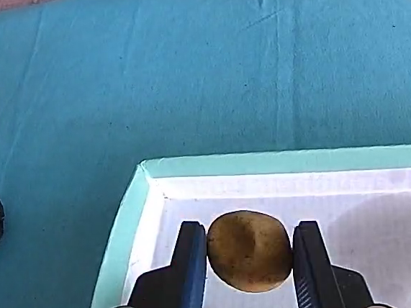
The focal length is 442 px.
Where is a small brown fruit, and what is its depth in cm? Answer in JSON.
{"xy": [250, 250], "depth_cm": 11.8}
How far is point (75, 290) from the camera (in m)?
0.192
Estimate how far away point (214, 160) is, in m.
0.190
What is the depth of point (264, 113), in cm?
24.1
